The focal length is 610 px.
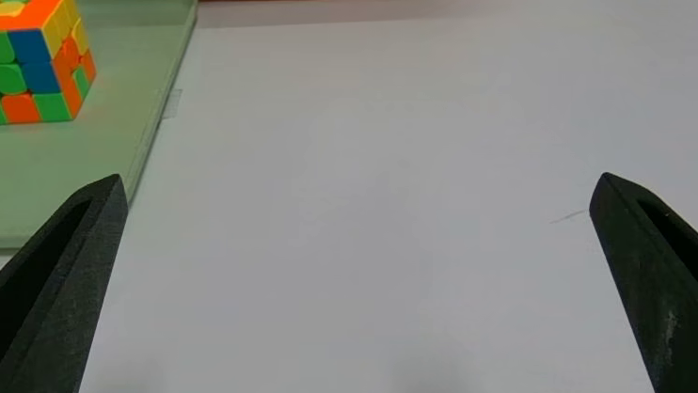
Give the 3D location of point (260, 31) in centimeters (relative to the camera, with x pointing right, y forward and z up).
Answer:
(-6.1, 41.8, 11.3)

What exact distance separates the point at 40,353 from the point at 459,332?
0.558 feet

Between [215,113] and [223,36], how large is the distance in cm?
9.9

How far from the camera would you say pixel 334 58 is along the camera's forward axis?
1.263 ft

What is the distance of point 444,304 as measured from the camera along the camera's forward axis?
234 mm

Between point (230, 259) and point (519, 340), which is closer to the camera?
point (519, 340)

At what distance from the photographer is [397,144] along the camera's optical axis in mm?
314

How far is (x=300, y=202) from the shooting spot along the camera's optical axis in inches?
10.98

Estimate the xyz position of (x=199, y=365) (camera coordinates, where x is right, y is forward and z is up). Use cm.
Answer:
(-5.3, 21.1, -6.0)

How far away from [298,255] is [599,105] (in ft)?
0.63

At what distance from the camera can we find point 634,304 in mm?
104

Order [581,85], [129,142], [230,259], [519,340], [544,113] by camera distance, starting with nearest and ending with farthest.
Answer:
[519,340] → [230,259] → [129,142] → [544,113] → [581,85]

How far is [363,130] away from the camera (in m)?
0.33

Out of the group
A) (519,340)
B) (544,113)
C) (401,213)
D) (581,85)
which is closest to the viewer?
(519,340)

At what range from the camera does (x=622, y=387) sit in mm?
206

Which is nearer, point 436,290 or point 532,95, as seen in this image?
point 436,290

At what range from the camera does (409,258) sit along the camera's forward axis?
0.828 feet

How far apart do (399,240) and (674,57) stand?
0.23 metres

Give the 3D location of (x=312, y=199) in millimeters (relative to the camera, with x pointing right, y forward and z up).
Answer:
(-17, 281, -2)

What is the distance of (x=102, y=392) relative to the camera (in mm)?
202

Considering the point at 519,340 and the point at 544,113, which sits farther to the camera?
the point at 544,113

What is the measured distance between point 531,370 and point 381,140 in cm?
14.5

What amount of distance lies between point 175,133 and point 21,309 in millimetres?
250
